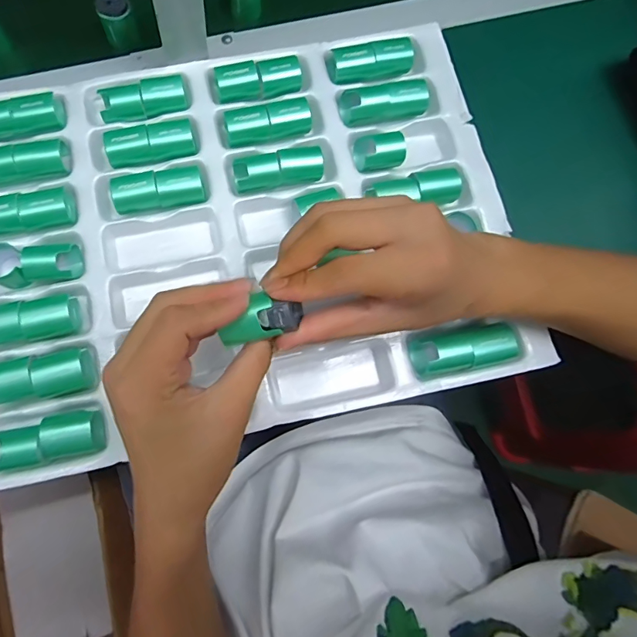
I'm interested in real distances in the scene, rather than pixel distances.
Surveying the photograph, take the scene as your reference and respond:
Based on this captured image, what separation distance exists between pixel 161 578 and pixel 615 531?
72.6 centimetres

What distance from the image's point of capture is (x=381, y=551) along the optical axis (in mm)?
381

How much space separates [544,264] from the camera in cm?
30.4

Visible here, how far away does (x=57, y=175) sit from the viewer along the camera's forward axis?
30.7 cm

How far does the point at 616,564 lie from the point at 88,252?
410 millimetres

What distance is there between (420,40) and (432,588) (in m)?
0.46

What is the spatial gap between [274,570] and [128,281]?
0.27 meters

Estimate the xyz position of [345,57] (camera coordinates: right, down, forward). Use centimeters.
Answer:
(2.1, -22.8, 35.9)

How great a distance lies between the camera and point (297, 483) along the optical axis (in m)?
0.41

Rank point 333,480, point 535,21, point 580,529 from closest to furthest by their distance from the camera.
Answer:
1. point 333,480
2. point 535,21
3. point 580,529

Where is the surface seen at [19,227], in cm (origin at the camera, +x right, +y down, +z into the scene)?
(-23.5, -7.2, 29.7)

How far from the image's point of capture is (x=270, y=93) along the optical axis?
35.4cm

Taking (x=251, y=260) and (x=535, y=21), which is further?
(x=535, y=21)

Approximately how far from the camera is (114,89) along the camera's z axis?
31.4 centimetres

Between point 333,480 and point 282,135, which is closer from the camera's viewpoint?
point 282,135

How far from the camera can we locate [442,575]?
0.38m

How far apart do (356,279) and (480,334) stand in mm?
174

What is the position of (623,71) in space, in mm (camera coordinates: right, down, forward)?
(270, -228, 417)

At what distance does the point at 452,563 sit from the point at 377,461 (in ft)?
0.31

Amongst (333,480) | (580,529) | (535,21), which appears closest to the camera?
(333,480)

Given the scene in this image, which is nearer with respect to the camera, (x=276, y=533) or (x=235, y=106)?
(x=235, y=106)

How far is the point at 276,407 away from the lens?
0.32 metres

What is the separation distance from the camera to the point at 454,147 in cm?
37.8
